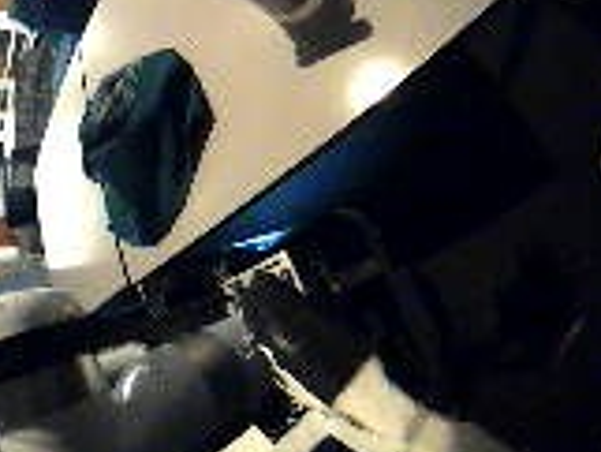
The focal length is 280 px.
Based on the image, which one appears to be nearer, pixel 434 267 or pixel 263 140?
pixel 263 140

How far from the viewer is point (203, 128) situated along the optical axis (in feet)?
1.145

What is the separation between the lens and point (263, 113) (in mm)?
310

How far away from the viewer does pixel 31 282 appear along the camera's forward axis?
54.01 inches

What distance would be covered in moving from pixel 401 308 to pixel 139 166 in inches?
26.84

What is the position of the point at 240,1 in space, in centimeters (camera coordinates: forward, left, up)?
(30.2, 6.7, 30.4)

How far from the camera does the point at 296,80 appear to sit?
28.4 cm

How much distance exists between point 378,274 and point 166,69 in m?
0.670

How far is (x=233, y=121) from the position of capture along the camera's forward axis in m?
0.334

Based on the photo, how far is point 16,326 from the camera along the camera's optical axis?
0.115 metres

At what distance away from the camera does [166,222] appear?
1.328ft

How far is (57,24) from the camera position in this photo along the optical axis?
1.027 meters

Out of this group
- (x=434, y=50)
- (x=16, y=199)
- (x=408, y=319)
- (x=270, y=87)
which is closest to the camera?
(x=434, y=50)

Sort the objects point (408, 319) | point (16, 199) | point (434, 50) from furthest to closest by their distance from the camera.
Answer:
point (16, 199) > point (408, 319) > point (434, 50)

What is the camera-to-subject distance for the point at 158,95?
33.2 cm

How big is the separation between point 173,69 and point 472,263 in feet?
3.406

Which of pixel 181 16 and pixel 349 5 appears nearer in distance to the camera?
pixel 349 5

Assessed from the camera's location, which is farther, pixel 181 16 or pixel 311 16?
pixel 181 16

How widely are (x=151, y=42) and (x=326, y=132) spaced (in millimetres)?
415

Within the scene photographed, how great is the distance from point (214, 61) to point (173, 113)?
3.81 inches

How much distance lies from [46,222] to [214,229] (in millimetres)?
1130

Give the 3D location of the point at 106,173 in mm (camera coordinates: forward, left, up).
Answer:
(335, 276, 69)

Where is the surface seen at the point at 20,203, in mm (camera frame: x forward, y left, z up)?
(1629, 2342, 94)
